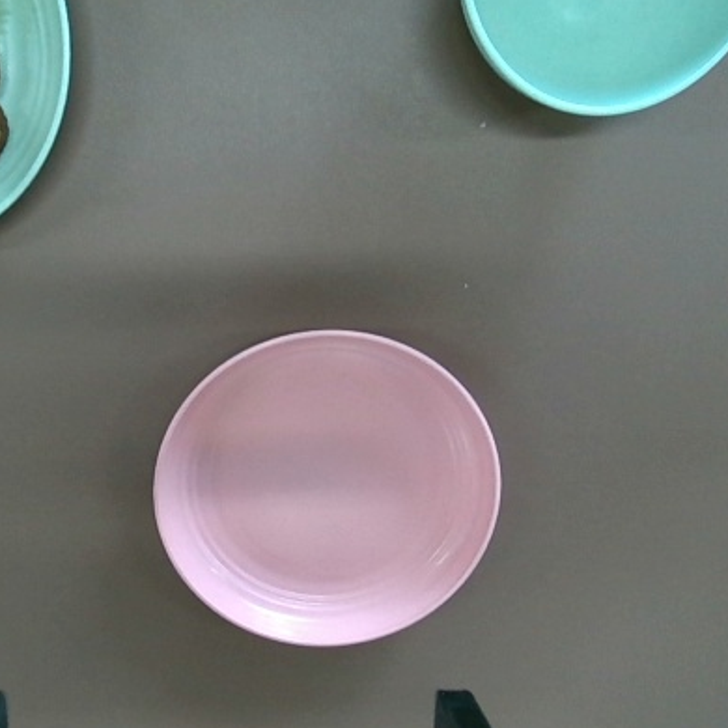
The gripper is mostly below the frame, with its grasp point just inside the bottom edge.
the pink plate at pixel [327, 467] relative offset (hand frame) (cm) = 4 right / 2 up / 27 forward
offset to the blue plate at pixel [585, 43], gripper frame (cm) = 16 right / 23 up / 20 forward
